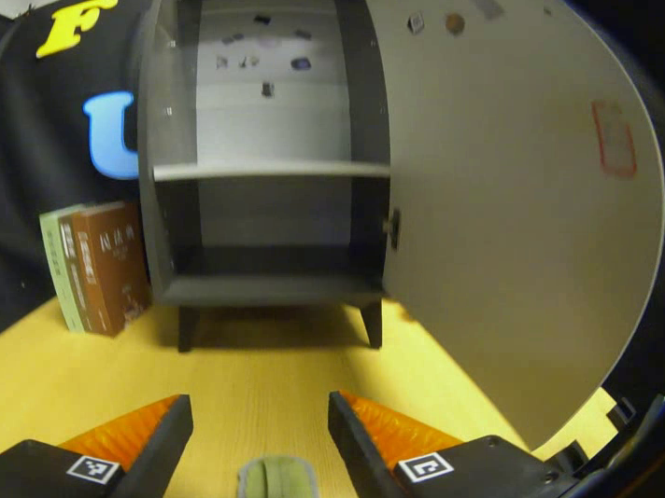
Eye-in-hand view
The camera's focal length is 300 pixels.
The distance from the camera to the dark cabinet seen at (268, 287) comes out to 0.45 m.
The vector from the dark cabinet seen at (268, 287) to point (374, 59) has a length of 0.51 m.
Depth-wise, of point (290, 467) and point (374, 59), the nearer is point (290, 467).
